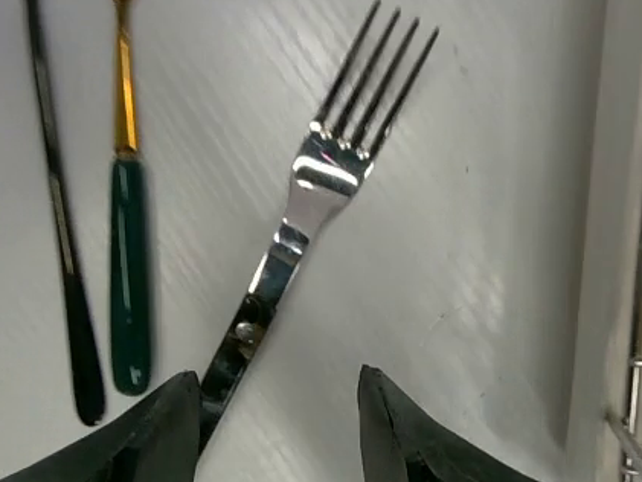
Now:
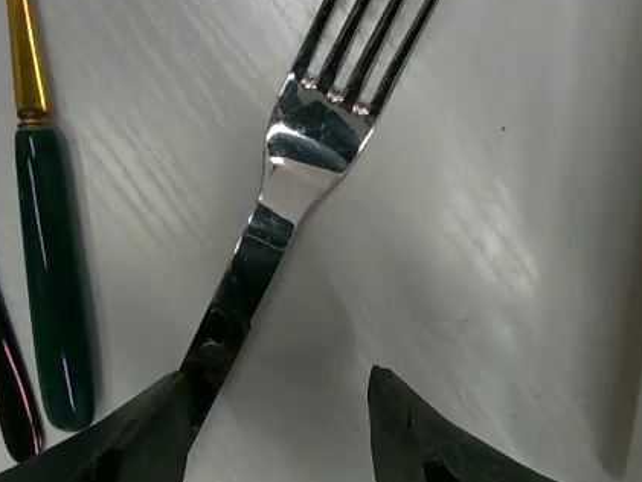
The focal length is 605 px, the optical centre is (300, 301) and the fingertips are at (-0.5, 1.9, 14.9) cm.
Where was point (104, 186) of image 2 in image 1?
[172, 206]
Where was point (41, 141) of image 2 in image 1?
[129, 169]
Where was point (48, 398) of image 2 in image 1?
[115, 367]
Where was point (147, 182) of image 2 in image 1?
[204, 203]
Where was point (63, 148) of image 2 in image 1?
[144, 177]
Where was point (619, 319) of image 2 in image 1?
[561, 318]
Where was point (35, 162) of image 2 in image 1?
[123, 185]
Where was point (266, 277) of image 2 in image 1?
[288, 275]
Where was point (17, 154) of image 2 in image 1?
[110, 180]
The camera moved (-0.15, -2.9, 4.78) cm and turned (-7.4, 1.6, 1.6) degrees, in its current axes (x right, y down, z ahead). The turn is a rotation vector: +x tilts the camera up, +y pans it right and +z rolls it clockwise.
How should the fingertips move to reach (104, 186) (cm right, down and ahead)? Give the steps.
Match in image 1: (172, 206)
Lens distortion: small
Without the rotation = (172, 206) rotated by (7.4, -1.6, -1.6) degrees = (146, 127)
Shift in y = 127 - 186 = -59 px
Pixels from centre = 127 - 301 = -174 px
Depth = (focal length × move down - pixels from centre × move ahead) / shift = (605 × (-2.9) - (-174) × 4.78) / (-59) = (-1754.5 - (-831.72)) / (-59) = -922.78 / (-59) = 15.6 cm
Right of the camera = (x - centre x) × depth / focal length = (104 - 300) × 15.6 / 605 = -5.1 cm
Down from the camera = (y - centre y) × depth / focal length = (186 - 301) × 15.6 / 605 = -3.0 cm
From the fingertips = (right, down, depth) - fingertips = (-5.1, -3.0, 15.6) - (-0.5, 1.9, 14.9) = (-4.6, -4.9, 0.7) cm
Between the fingers? no
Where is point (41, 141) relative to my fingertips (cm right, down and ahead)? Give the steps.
Match in image 1: (129, 169)
Lens distortion: small
Without the rotation = (129, 169) rotated by (7.4, -1.6, -1.6) degrees = (99, 88)
Shift in x = 99 - 41 = 58 px
Pixels from centre = 99 - 300 = -201 px
Depth = (focal length × move right - pixels from centre × move ahead) / shift = (605 × (-0.15) - (-201) × 4.78) / 58 = (-90.75 - (-960.78)) / 58 = 870.03 / 58 = 15.0 cm
Right of the camera = (x - centre x) × depth / focal length = (41 - 300) × 15.0 / 605 = -6.4 cm
Down from the camera = (y - centre y) × depth / focal length = (141 - 301) × 15.0 / 605 = -4.0 cm
From the fingertips = (right, down, depth) - fingertips = (-6.4, -4.0, 15.0) - (-0.5, 1.9, 14.9) = (-5.9, -5.9, 0.1) cm
Between the fingers? no
